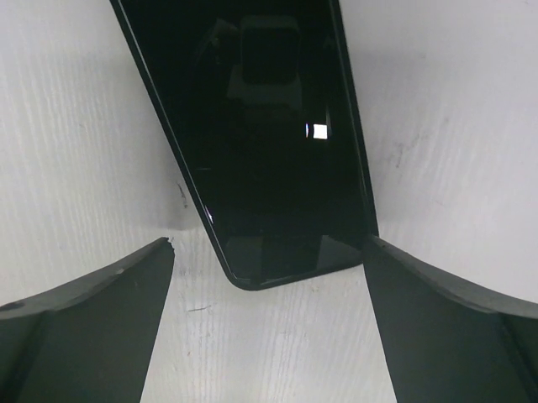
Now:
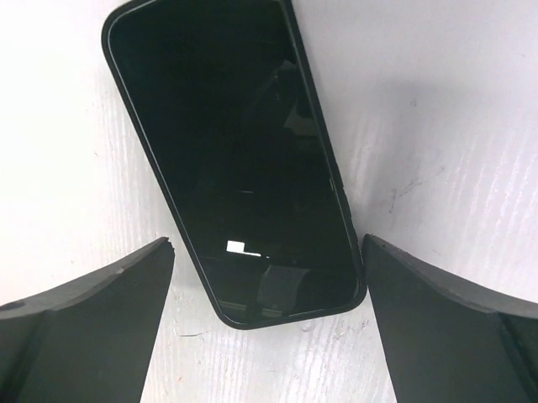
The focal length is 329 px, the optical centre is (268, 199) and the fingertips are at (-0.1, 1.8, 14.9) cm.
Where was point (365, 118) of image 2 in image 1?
[374, 77]
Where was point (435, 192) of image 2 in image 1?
[439, 144]
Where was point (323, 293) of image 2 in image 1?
[334, 251]
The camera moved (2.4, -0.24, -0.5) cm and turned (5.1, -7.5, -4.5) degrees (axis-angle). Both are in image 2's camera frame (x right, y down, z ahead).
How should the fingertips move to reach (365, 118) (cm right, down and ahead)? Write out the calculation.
Match in image 1: (374, 77)
Lens distortion: small
With the camera's turn undone = (374, 77) rotated by (-5.1, 7.5, 4.5) degrees = (429, 114)
Disparity in x = 429 - 365 = 64 px
Pixels from centre = 429 - 268 = 161 px
Depth = (focal length * move right - pixels from centre * move ahead) / disparity = (329 * 2.4 - 161 * (-0.5)) / 64 = (789.6 - (-80.5)) / 64 = 870.1 / 64 = 13.6 cm
Right of the camera = (x - centre x) * depth / focal length = (365 - 268) * 13.6 / 329 = 4.0 cm
Down from the camera = (y - centre y) * depth / focal length = (118 - 199) * 13.6 / 329 = -3.3 cm
Offset = (right, down, depth) - fingertips = (4.0, -3.3, 13.6) - (-0.1, 1.8, 14.9) = (4.1, -5.1, -1.3) cm
Between the fingers? no
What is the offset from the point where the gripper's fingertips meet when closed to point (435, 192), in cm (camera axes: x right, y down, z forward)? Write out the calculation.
Match in image 1: (439, 144)
Lens distortion: small
With the camera's turn undone = (439, 144) rotated by (-5.1, 7.5, 4.5) degrees = (499, 187)
Disparity in x = 499 - 435 = 64 px
Pixels from centre = 499 - 268 = 231 px
Depth = (focal length * move right - pixels from centre * move ahead) / disparity = (329 * 2.4 - 231 * (-0.5)) / 64 = (789.6 - (-115.5)) / 64 = 905.1 / 64 = 14.1 cm
Right of the camera = (x - centre x) * depth / focal length = (435 - 268) * 14.1 / 329 = 7.2 cm
Down from the camera = (y - centre y) * depth / focal length = (192 - 199) * 14.1 / 329 = -0.3 cm
Offset = (right, down, depth) - fingertips = (7.2, -0.3, 14.1) - (-0.1, 1.8, 14.9) = (7.3, -2.1, -0.8) cm
Between the fingers? no
